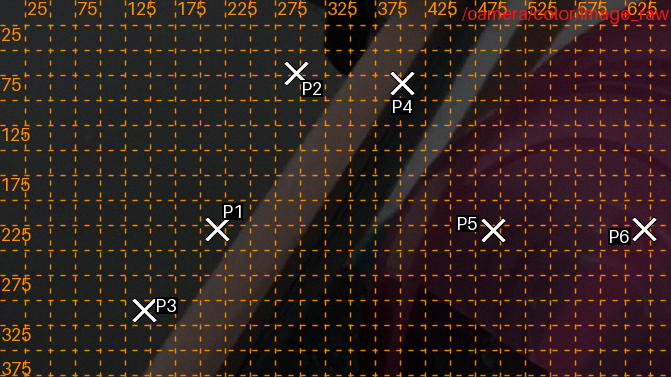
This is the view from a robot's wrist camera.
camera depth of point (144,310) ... 102 centimeters
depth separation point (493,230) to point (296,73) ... 114 centimeters
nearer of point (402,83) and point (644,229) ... point (644,229)
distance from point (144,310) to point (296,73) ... 61 centimeters
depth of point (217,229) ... 110 centimeters
